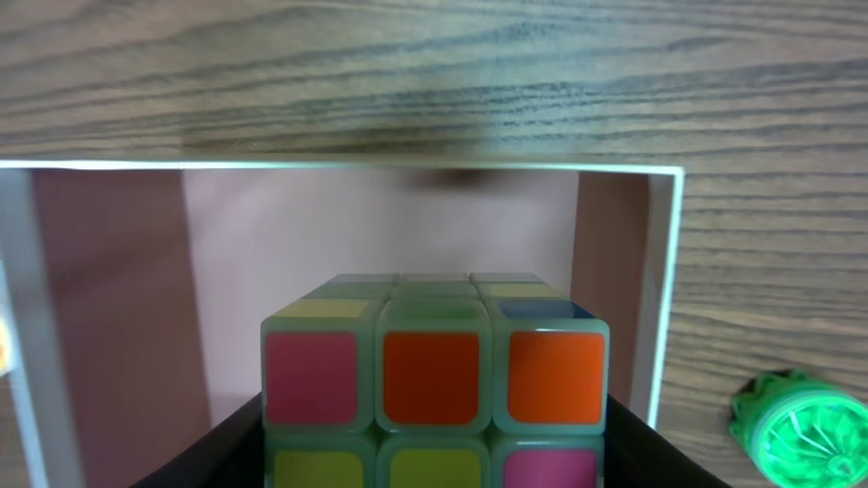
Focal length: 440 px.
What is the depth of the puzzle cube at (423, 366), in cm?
6.9
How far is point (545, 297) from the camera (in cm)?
9.0
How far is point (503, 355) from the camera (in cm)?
6.9
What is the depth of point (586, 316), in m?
0.07
